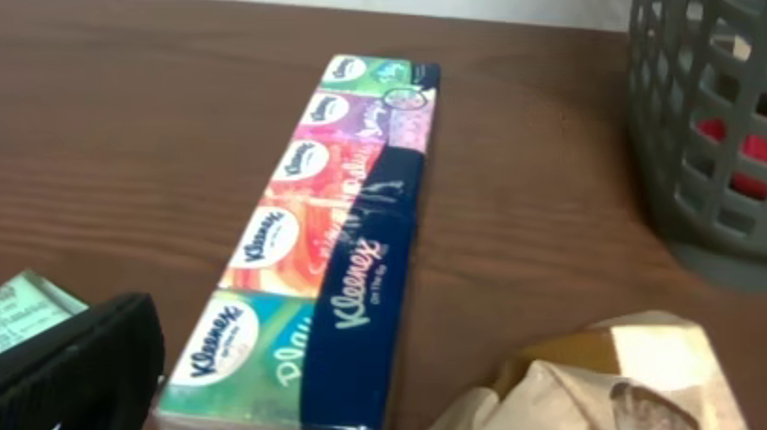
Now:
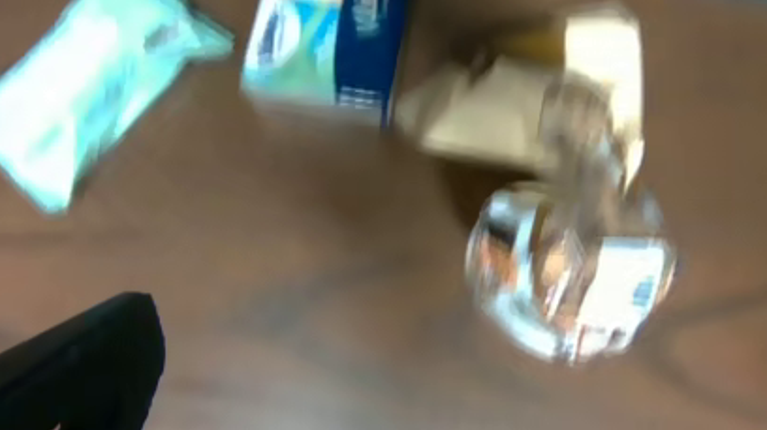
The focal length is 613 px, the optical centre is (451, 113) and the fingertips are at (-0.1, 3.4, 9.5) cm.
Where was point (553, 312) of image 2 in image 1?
out of view
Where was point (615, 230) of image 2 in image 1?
out of view
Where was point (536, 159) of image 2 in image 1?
out of view
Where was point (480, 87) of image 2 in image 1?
[515, 397]
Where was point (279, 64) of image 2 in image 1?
[222, 374]
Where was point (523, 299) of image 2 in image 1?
out of view
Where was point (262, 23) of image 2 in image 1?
[206, 325]
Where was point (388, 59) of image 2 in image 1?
[380, 360]
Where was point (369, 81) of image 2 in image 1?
[353, 394]
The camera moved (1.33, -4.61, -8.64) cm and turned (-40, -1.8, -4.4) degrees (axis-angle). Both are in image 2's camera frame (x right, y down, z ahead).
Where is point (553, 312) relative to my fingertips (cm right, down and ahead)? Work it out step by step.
Same point in image 1: out of view, so can't triangulate
Estimated depth ≈ 27.3 cm
Right of the camera = (x − centre x) × depth ÷ focal length = (553 − 451) × 27.3 ÷ 613 = 4.5 cm
Down from the camera = (y − centre y) × depth ÷ focal length = (312 − 113) × 27.3 ÷ 613 = 8.9 cm
From the fingertips = (right, down, depth) − fingertips = (4.5, 8.9, 27.3) − (-0.1, 3.4, 9.5) = (4.6, 5.5, 17.8) cm
Is that point where the fingertips would close? no
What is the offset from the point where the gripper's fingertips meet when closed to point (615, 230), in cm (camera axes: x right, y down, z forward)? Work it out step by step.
Same point in image 1: out of view, so can't triangulate
Estimated depth ≈ 29.1 cm
Right of the camera = (x − centre x) × depth ÷ focal length = (615 − 451) × 29.1 ÷ 613 = 7.8 cm
Down from the camera = (y − centre y) × depth ÷ focal length = (230 − 113) × 29.1 ÷ 613 = 5.6 cm
From the fingertips = (right, down, depth) − fingertips = (7.8, 5.6, 29.1) − (-0.1, 3.4, 9.5) = (7.9, 2.2, 19.6) cm
Is that point where the fingertips would close? no
